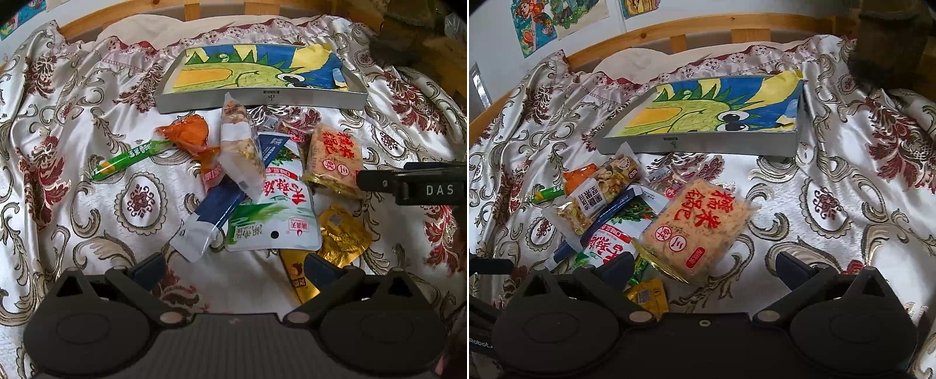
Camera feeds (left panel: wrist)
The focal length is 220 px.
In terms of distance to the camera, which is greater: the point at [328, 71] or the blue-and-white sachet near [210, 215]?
The point at [328, 71]

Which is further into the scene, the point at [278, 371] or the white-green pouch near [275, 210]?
The white-green pouch near [275, 210]

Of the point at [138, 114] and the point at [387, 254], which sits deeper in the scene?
The point at [138, 114]

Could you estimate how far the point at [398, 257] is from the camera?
18.5 cm

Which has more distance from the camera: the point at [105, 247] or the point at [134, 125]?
The point at [134, 125]

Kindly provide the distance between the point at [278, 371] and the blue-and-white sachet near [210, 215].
17.1 cm

